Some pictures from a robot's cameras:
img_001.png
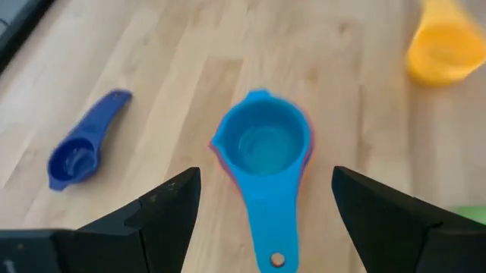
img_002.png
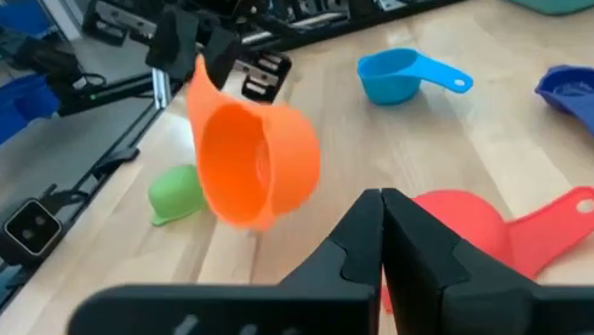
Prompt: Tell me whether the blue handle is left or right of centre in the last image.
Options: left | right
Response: right

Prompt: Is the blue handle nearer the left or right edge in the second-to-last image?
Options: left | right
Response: left

